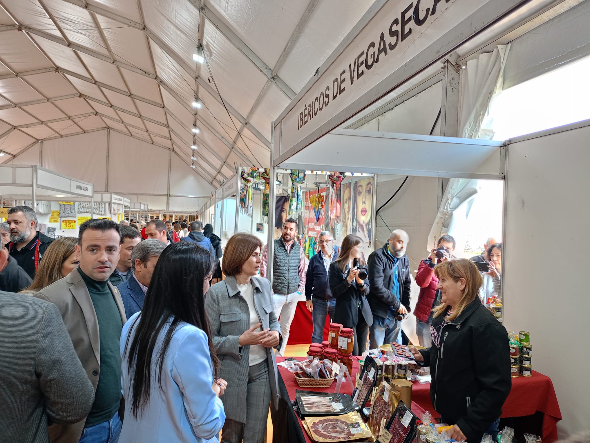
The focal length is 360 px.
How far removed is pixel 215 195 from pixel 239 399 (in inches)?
295

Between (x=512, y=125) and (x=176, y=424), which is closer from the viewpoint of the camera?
(x=176, y=424)

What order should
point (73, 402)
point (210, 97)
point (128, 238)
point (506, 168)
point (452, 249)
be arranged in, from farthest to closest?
point (210, 97)
point (452, 249)
point (506, 168)
point (128, 238)
point (73, 402)

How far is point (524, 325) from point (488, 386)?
1557 mm

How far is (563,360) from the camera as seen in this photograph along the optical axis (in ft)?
8.16

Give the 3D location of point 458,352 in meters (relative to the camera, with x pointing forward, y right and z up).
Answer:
(1.68, 0.76, -0.61)

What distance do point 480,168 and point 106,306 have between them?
3048mm

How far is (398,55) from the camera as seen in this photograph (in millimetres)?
1003

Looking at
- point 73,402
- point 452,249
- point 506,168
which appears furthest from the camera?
point 452,249

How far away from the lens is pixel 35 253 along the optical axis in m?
3.34

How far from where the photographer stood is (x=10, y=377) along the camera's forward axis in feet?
3.05

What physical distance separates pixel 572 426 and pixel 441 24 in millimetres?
2838

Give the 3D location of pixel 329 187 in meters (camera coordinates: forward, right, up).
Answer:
(4.86, 0.46, 0.46)

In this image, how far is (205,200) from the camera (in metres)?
20.8

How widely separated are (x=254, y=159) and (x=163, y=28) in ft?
13.0

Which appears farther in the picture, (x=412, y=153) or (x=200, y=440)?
(x=412, y=153)

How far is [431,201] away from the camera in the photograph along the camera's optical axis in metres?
4.34

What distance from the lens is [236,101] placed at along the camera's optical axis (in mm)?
7332

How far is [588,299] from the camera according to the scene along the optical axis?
2.34m

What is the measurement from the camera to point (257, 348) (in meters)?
1.95

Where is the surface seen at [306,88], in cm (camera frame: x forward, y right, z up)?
(182, 6, 67)

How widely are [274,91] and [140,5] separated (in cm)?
305

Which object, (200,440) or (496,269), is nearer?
(200,440)
